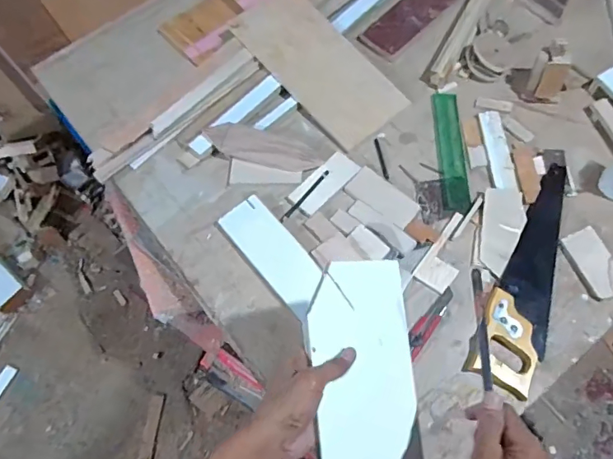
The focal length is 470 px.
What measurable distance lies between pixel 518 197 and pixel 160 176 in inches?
25.59

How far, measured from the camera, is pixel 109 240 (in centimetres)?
170.5

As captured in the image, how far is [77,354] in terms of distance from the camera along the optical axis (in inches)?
61.30

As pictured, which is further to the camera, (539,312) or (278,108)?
(278,108)

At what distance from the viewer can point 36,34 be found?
1.420m

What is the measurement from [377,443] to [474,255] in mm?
402

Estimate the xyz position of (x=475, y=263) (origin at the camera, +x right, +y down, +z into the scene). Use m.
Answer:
(0.283, 0.057, 0.756)

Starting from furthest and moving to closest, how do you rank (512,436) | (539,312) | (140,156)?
(140,156), (539,312), (512,436)

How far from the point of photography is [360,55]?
3.103 feet

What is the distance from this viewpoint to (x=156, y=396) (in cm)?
146.9

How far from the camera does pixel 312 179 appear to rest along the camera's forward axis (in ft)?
2.806

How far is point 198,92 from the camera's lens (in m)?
0.923

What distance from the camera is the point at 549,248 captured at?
75.6cm

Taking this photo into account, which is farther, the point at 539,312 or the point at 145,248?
the point at 145,248

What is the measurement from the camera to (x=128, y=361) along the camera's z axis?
4.998 ft

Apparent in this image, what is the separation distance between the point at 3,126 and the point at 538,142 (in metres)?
1.558

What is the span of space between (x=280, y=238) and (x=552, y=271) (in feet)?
1.511

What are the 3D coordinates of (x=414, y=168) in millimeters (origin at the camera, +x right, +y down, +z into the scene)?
(201, -112, 854)

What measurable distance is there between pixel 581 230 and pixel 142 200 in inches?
30.82

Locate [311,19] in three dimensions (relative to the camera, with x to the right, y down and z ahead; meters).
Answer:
(0.012, -0.419, 0.970)

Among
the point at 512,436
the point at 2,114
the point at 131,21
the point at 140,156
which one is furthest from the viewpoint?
the point at 2,114

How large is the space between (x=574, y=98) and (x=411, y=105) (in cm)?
31.0

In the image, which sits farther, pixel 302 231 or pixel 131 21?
pixel 131 21
